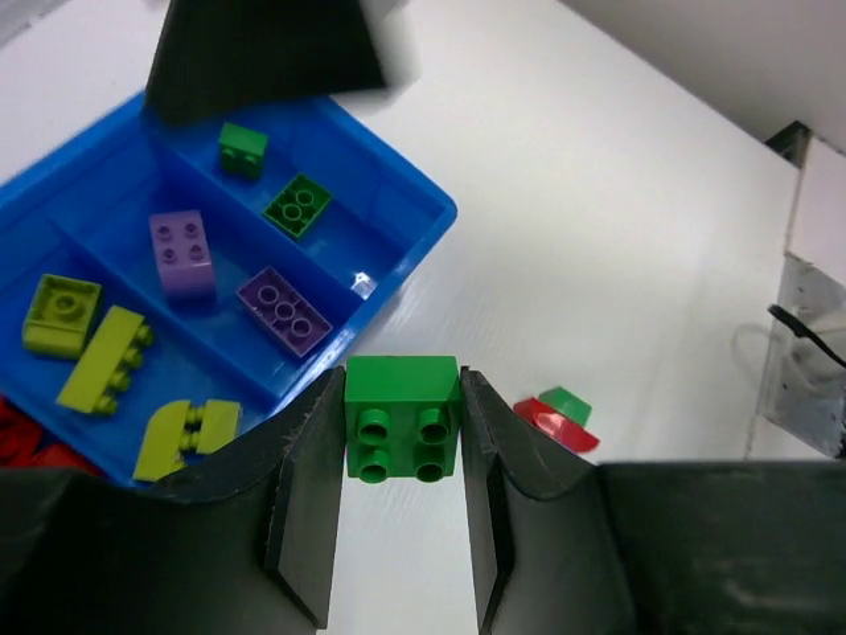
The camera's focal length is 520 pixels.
(1) From the camera's view, does putting your hand on the left side of the purple brick @ 274,303 and pushing move the purple brick @ 274,303 toward the green two-by-two brick @ 403,400?
Solution: yes
(2) Would pushing the green two-by-two brick @ 403,400 away from the purple brick @ 274,303 send it rightward in this image?
Solution: yes
(3) Which fits the blank to make this true, farther from or closer to: 'the green two-by-two brick @ 403,400 is ___ the camera than the purple brick @ 274,303'?
Solution: closer to
(4) Taking image rows numbered from the top, is the row of the green two-by-two brick @ 403,400 minus the row of the purple brick @ 274,303 negative or positive?
Solution: positive
(5) Suppose a leash fixed at the camera lets a toy go as far as the green two-by-two brick @ 403,400 at most. Could the toy get to the purple brick @ 274,303?
Solution: no
